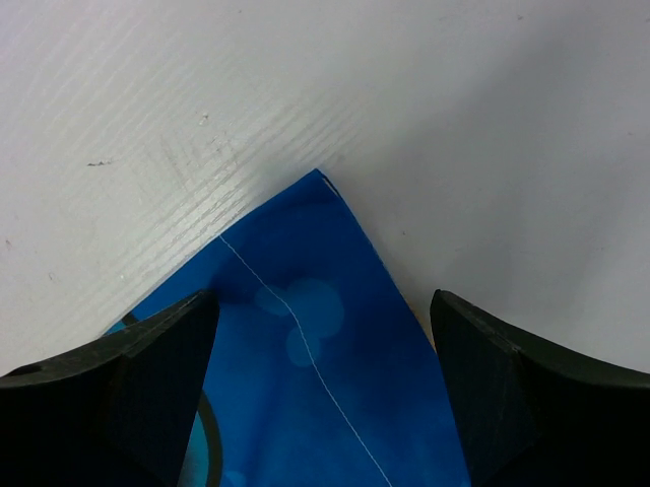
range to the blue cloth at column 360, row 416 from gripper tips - 53 mm.
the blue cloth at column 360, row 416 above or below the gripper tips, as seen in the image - Below.
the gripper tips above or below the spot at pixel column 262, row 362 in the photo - Above.
